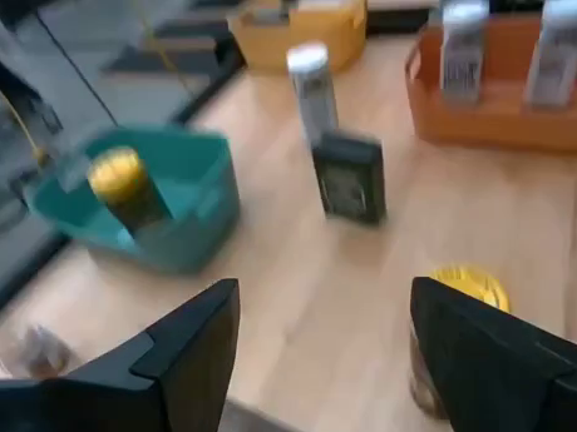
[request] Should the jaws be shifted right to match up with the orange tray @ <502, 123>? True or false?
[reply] True.
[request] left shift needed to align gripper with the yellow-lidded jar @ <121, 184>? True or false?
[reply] True.
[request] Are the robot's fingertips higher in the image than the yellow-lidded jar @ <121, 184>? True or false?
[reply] False.
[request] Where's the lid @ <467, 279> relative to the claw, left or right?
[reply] Right.
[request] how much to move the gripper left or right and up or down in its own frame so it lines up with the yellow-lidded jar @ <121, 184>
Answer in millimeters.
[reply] 150 mm to the left, 29 mm down.
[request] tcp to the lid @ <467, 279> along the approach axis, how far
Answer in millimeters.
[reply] 96 mm.
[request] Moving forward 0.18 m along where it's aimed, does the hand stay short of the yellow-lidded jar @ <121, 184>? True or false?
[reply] True.
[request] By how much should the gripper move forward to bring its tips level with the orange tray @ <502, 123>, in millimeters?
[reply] 315 mm.
